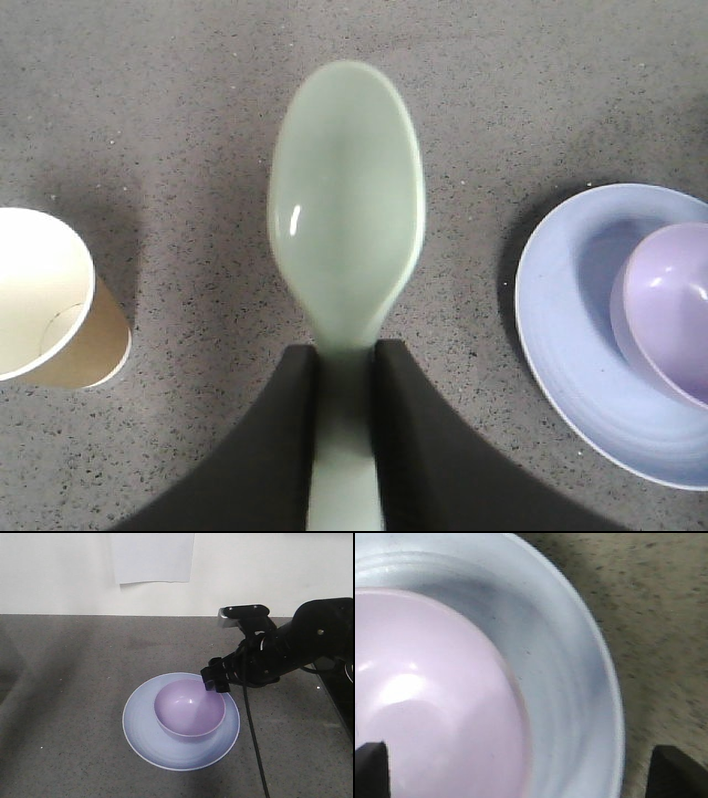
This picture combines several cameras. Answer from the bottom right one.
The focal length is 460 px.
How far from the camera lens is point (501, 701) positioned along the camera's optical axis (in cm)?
18.0

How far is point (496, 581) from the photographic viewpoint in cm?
21.9

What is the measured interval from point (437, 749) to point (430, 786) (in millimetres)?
16

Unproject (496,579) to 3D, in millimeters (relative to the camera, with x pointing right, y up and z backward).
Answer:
(-16, 41, -219)

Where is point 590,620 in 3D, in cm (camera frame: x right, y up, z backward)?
(2.5, 1.9, -19.2)

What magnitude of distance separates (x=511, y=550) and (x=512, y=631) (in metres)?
0.04

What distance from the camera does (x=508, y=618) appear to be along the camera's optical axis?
0.715ft

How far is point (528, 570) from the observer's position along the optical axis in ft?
0.68

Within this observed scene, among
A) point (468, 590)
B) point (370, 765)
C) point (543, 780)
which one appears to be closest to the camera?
point (370, 765)

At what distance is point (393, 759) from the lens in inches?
8.35

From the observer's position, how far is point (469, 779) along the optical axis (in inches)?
7.94

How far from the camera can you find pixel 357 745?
22.0 centimetres

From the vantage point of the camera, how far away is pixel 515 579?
213 millimetres

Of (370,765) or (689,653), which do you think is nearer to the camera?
(370,765)

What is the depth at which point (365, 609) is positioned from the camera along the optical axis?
0.19 metres

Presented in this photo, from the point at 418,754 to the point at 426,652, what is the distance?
1.83 inches

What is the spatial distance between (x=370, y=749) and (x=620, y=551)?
6.49 inches

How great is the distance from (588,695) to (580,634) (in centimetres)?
2.6

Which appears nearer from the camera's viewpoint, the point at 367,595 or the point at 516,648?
the point at 367,595

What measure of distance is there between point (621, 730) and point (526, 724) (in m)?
0.04

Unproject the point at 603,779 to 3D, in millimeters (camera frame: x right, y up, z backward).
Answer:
(29, -46, -187)

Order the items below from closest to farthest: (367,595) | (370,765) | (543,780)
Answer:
1. (370,765)
2. (367,595)
3. (543,780)

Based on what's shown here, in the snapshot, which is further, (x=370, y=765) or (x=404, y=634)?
(x=404, y=634)
